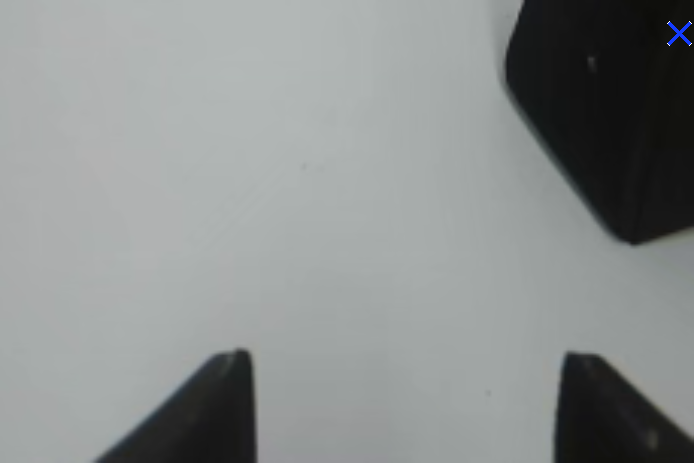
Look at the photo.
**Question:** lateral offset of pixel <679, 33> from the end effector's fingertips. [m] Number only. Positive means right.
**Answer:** +0.105

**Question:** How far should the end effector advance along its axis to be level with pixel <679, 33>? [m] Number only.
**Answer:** 0.204

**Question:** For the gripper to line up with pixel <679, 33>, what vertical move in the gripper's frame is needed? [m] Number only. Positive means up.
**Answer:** +0.028

